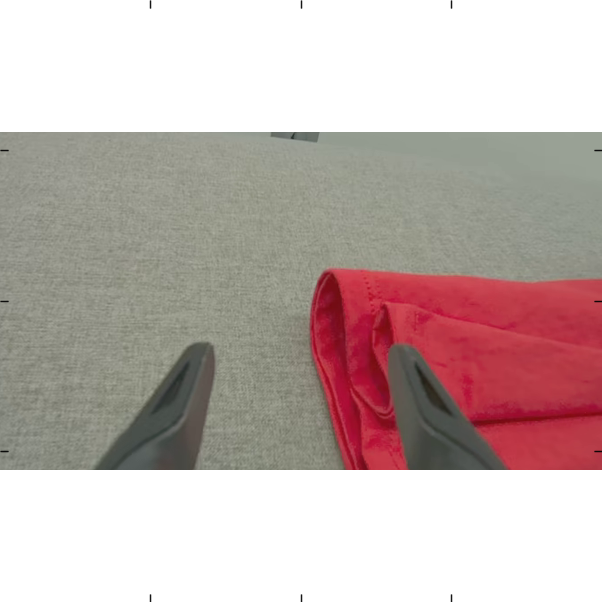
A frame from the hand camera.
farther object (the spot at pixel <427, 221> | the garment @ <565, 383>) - the spot at pixel <427, 221>
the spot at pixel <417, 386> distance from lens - 9cm
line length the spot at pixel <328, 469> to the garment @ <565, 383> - 10cm
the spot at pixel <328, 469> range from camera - 15cm
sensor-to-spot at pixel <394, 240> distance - 27cm
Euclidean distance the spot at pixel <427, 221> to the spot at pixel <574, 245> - 11cm
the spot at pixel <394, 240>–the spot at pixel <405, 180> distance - 10cm
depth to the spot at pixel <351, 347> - 17cm
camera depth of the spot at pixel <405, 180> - 35cm
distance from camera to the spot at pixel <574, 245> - 31cm
